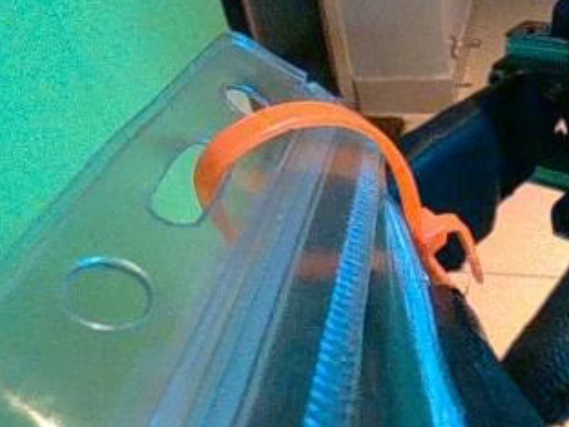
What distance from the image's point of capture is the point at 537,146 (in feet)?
0.574

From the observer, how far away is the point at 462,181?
0.168 metres

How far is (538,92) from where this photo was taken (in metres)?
0.168

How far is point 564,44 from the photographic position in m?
0.154

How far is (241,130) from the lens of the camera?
10.5 cm

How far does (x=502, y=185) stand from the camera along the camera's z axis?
0.176 meters
